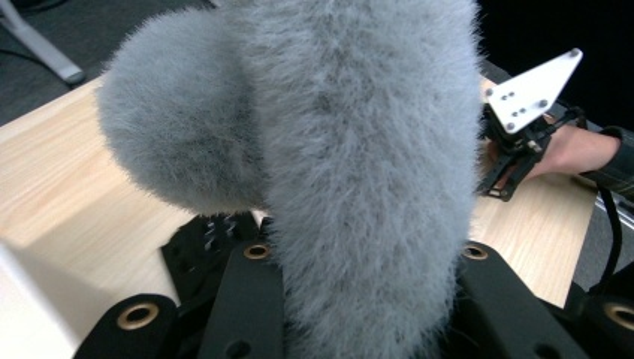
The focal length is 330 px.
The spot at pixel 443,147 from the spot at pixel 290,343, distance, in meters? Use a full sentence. From the spot at pixel 443,147 to the spot at pixel 290,343 it is 0.050 m.
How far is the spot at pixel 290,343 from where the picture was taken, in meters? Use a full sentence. Relative to the camera, the spot at pixel 290,343 sits at a depth of 0.066 m.
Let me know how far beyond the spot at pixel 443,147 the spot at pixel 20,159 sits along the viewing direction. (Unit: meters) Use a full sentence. Taking the spot at pixel 443,147 as the reference, the spot at pixel 20,159 is farther away by 0.274 m.
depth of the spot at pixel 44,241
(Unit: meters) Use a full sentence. The spot at pixel 44,241 lies at roughly 0.303 m from the camera.
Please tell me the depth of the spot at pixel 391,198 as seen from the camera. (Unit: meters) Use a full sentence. In camera coordinates, the spot at pixel 391,198 has a depth of 0.062 m.
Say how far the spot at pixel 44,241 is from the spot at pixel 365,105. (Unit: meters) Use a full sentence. The distance of the spot at pixel 44,241 from the spot at pixel 365,105 is about 0.367 m.
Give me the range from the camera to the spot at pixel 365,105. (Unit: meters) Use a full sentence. Judging by eye, the spot at pixel 365,105 is 0.060 m from the camera.
